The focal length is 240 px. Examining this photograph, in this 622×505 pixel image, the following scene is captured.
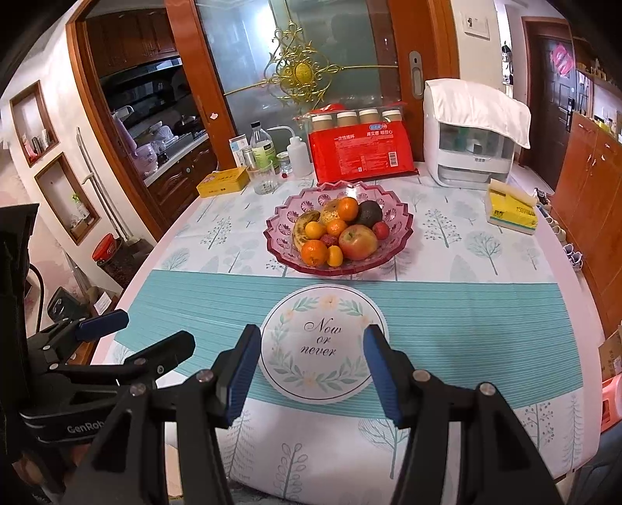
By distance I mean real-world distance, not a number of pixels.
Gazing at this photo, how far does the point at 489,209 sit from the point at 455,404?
1.837 feet

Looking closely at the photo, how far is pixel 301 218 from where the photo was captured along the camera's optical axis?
0.479 meters

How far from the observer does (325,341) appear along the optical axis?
34.9cm

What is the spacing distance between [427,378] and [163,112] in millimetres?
2668

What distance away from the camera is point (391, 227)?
1.434 feet

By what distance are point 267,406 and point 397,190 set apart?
1.893 ft

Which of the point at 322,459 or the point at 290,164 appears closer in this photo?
the point at 322,459

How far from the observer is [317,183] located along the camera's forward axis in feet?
2.189

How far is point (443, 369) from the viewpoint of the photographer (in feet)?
0.915

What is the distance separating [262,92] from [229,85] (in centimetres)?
12.9

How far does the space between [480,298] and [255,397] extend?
402 millimetres

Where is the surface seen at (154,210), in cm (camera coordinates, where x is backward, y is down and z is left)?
(-122.2, -35.5, 99.1)

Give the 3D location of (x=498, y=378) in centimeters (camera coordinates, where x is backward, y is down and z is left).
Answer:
(-24.0, 16.4, -27.4)

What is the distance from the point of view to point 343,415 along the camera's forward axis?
0.270 metres

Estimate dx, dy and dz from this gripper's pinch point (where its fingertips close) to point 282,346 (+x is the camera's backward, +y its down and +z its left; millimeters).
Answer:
(-228, 88, 48)

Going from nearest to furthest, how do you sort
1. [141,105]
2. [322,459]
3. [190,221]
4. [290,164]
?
[322,459] < [190,221] < [290,164] < [141,105]

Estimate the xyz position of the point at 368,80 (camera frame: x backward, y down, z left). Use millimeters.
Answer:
(-565, -589, -178)

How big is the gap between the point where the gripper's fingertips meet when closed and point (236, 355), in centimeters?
5.0

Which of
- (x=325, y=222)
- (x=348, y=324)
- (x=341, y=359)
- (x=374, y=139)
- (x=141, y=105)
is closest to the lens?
(x=341, y=359)

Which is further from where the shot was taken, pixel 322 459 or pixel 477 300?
pixel 477 300

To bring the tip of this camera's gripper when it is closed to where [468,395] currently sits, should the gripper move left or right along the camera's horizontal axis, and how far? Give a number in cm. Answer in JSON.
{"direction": "right", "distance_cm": 5.8}

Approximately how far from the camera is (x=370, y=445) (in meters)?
0.234

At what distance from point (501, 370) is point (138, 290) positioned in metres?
0.807

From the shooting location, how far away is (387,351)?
94mm

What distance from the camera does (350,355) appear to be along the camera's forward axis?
327 millimetres

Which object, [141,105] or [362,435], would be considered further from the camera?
[141,105]

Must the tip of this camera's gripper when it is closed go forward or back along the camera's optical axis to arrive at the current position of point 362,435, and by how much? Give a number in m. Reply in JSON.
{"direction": "forward", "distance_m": 0.116}
